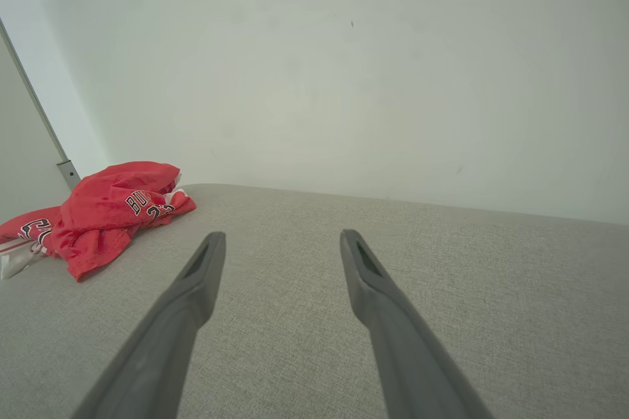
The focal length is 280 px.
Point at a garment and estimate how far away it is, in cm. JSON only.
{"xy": [125, 199], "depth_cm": 38.7}
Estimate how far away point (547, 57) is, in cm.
36.4
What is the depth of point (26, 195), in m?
0.868
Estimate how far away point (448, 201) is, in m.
0.520
